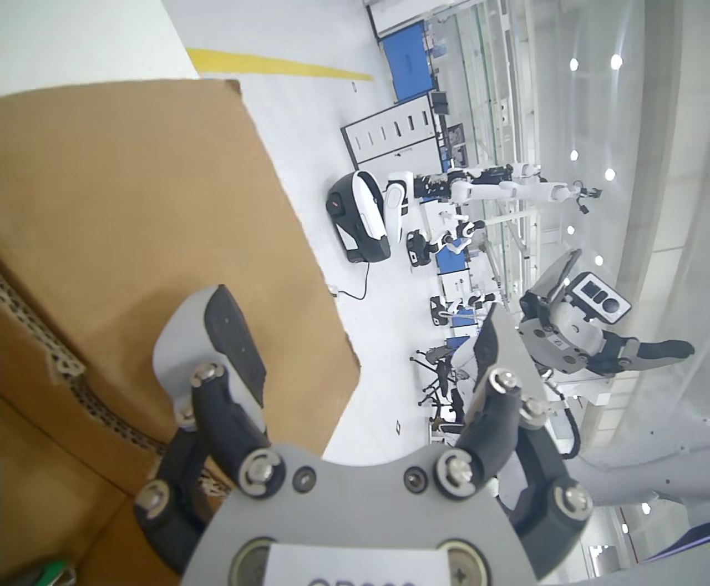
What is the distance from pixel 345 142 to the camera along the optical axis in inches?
102.91

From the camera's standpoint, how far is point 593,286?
31.2 centimetres

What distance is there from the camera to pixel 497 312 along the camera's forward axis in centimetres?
11.1

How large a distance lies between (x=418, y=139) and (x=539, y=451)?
2.850 metres

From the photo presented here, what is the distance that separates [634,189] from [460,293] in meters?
3.623

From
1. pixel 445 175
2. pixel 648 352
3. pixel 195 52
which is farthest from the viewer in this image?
pixel 445 175

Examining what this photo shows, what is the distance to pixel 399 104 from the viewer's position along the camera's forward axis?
238.2 cm

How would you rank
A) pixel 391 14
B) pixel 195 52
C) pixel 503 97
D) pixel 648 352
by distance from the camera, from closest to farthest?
pixel 648 352, pixel 195 52, pixel 391 14, pixel 503 97

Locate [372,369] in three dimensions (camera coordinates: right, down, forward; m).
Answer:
(0.104, 0.680, 2.365)

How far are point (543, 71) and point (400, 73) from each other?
8.297 feet

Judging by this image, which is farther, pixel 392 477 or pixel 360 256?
pixel 360 256

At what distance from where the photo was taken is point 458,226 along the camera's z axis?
5.014 m

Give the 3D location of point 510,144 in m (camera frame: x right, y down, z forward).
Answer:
(2.991, -2.997, 5.196)

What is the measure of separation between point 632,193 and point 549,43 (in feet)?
9.975

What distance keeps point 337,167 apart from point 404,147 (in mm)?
716

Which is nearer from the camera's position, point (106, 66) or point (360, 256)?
point (106, 66)

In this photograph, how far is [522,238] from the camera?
628.3 cm

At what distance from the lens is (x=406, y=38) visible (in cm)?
413.5

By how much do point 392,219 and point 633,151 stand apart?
5024 millimetres

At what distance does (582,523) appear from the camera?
5.6 centimetres

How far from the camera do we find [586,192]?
145.3 centimetres

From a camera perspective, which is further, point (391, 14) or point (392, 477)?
point (391, 14)

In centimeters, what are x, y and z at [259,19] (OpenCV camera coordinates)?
(-63.8, -170.9, 153.7)
